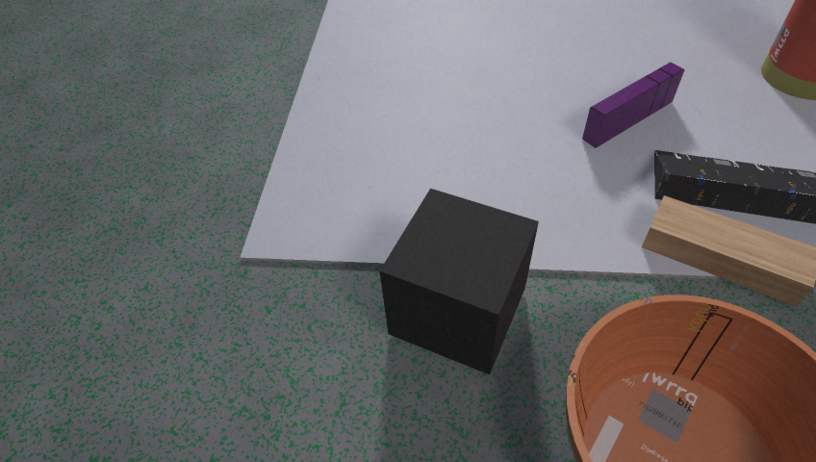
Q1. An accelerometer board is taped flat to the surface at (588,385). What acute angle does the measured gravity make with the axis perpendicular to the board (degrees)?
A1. 72

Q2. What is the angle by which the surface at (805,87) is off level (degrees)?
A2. 90

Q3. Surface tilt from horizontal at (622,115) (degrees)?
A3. 90

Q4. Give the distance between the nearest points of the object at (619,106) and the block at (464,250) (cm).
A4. 13.8

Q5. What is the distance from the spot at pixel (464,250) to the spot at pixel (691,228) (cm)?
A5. 15.2

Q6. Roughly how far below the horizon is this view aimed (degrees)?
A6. 50

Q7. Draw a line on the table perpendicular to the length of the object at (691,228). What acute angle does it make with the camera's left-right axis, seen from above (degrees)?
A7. 56

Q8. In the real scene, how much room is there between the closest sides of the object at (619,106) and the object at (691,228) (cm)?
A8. 7.0

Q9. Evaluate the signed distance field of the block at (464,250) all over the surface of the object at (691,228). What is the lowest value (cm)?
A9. 8.1

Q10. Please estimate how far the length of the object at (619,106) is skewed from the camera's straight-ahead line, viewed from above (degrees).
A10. 57

